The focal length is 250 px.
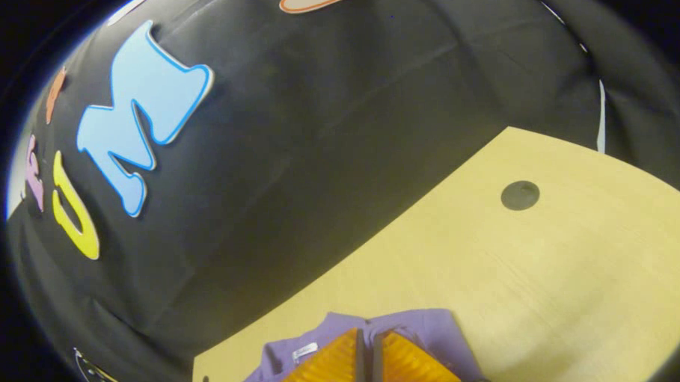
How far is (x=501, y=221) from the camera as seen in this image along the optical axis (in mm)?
246

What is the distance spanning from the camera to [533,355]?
4.03 inches

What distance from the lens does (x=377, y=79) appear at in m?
0.306

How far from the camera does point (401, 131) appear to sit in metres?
0.341

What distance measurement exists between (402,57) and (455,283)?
0.354m

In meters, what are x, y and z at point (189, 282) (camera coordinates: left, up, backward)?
(0.322, -0.199, -0.394)

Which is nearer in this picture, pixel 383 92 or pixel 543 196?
pixel 543 196

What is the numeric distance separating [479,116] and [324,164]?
0.914ft

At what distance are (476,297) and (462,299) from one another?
1.5cm

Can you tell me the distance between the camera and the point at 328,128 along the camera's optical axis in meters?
0.326

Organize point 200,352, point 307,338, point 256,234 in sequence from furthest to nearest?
point 200,352
point 256,234
point 307,338

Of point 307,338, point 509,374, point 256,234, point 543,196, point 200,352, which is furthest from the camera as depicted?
point 200,352

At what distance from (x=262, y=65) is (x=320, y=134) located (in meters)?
0.144

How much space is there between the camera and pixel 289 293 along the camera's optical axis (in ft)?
1.412

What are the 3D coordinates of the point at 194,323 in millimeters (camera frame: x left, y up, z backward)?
(393, -360, -440)

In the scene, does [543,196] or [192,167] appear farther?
[192,167]

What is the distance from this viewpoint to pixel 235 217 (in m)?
0.355

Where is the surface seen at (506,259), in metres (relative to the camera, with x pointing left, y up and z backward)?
(-0.180, -0.080, -0.203)

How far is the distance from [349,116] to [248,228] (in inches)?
9.78

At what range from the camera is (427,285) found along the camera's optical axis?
0.823 feet

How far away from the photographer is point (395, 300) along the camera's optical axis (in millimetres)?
265

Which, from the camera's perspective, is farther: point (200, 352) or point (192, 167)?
point (200, 352)

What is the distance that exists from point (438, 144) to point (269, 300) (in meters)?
0.464
